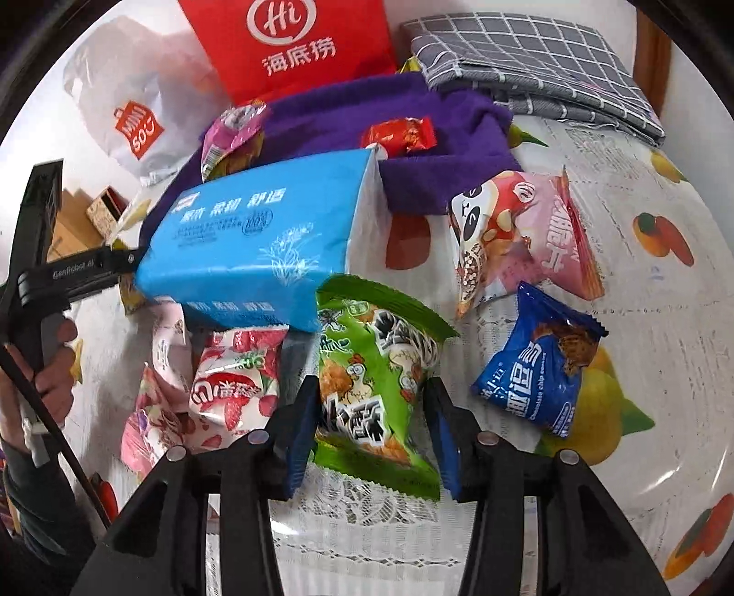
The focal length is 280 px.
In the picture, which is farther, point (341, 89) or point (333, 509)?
point (341, 89)

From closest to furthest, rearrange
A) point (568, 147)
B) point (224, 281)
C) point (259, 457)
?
point (259, 457) → point (224, 281) → point (568, 147)

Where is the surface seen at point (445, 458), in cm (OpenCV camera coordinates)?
(2.4, 5.0, 7.5)

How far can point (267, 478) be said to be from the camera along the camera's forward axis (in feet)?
0.206

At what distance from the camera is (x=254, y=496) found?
51mm

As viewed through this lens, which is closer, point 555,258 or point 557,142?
point 555,258

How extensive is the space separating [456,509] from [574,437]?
0.212 feet

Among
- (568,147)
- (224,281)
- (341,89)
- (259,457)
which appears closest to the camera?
(259,457)

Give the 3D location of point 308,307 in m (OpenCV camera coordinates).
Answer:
(-0.026, 0.004, 0.126)

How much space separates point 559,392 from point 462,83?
26.4 centimetres

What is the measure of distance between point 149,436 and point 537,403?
0.188 m

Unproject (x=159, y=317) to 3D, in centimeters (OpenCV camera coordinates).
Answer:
(-14.3, 1.1, 15.5)

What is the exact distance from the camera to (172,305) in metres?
0.149

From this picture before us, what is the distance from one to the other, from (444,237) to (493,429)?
0.113m

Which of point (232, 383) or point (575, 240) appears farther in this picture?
point (232, 383)

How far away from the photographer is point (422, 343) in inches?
4.28

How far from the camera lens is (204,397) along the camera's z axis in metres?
0.130

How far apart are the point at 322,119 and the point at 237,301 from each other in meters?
0.263

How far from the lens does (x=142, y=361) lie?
175 mm

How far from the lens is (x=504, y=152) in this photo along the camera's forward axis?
5.85 inches

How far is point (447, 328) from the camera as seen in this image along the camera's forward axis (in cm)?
12.0

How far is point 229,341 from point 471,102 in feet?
0.848

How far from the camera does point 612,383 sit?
0.100 m
